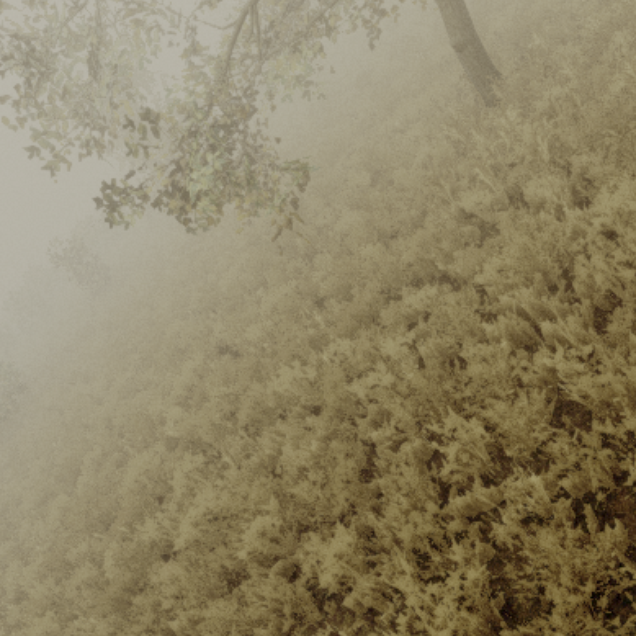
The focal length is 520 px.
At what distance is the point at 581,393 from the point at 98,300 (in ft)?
69.9

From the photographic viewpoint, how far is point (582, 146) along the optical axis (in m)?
5.90

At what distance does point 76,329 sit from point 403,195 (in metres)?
16.8

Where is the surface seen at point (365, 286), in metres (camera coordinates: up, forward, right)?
(0.42, 7.01, 0.61)

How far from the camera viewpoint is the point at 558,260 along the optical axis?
18.5 ft

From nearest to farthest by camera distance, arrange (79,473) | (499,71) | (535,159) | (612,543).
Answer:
(612,543)
(535,159)
(499,71)
(79,473)

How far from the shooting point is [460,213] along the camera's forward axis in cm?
731

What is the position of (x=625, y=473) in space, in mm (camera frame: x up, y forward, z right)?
(-1107, 3884, 2187)

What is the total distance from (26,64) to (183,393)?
5.66 meters

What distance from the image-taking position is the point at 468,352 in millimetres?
5496

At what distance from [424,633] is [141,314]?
12548 mm

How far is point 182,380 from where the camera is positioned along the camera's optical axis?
9.18 m

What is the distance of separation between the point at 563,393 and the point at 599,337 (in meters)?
0.54

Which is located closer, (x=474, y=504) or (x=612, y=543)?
(x=612, y=543)

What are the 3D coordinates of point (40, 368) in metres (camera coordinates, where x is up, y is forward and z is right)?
(-1.95, 19.85, -10.85)

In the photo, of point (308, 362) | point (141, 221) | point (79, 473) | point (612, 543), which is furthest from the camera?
point (141, 221)

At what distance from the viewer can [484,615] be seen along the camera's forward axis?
11.9 feet

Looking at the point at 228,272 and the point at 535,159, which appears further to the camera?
the point at 228,272

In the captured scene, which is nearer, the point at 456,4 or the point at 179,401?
the point at 456,4

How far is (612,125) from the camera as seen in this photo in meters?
5.37

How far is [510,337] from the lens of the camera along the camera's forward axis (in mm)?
5240

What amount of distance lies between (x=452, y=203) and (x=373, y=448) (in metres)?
3.51

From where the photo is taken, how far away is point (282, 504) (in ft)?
18.4
